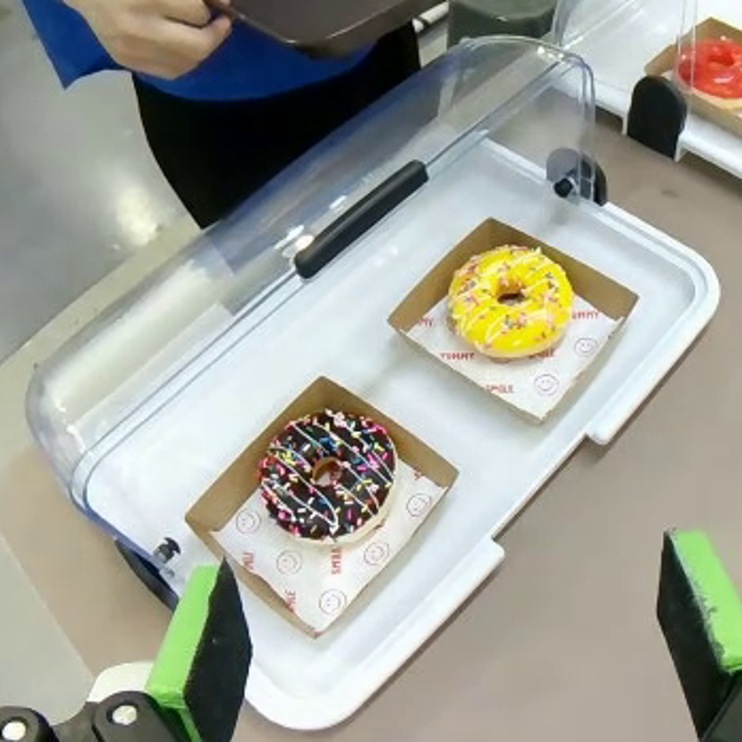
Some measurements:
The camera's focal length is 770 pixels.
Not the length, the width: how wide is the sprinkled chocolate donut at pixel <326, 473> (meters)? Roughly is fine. The real width of the sprinkled chocolate donut at pixel <326, 473> is roughly 0.09 meters.
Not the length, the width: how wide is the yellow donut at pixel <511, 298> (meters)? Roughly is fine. The real width of the yellow donut at pixel <511, 298> is roughly 0.09 meters.
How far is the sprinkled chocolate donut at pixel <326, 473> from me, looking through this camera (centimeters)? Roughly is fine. Measured from the camera, the sprinkled chocolate donut at pixel <326, 473> is 50 centimeters away.
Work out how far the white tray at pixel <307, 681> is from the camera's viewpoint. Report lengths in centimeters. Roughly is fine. The distance between the lens and the white tray at pixel <307, 681> is 45 centimeters.
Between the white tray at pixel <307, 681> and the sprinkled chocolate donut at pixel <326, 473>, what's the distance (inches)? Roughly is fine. The distance separating the white tray at pixel <307, 681> and the sprinkled chocolate donut at pixel <326, 473> is roughly 5 inches.
